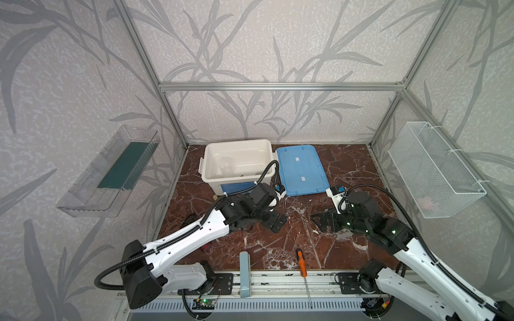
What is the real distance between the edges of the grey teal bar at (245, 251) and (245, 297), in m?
0.150
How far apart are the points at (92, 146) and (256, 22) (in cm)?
73.7
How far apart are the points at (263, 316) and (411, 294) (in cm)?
47.6
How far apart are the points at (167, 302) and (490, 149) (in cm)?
119.7
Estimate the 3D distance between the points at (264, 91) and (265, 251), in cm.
76.4
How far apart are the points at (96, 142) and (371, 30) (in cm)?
110.6
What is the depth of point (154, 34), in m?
0.803
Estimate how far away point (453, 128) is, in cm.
74.1
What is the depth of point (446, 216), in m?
0.719
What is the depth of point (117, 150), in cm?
74.0
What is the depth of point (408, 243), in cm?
48.2
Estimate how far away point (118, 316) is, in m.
0.696
